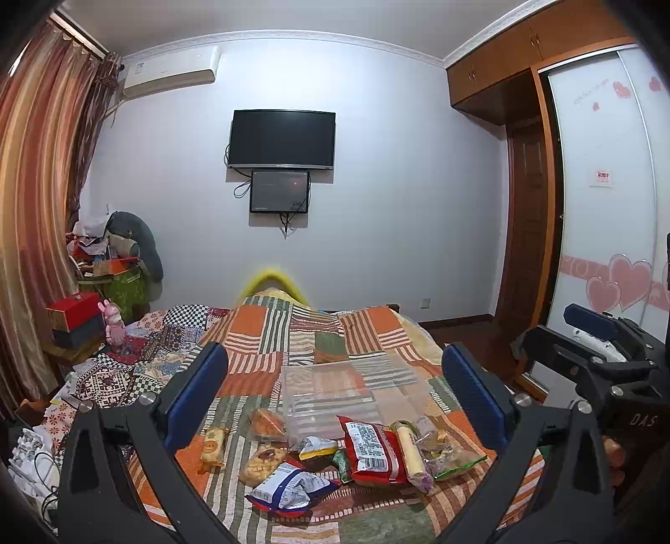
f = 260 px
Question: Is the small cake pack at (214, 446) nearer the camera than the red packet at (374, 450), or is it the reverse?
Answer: red packet

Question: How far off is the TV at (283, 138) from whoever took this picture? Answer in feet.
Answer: 5.1

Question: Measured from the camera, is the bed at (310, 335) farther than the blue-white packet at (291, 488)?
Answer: yes

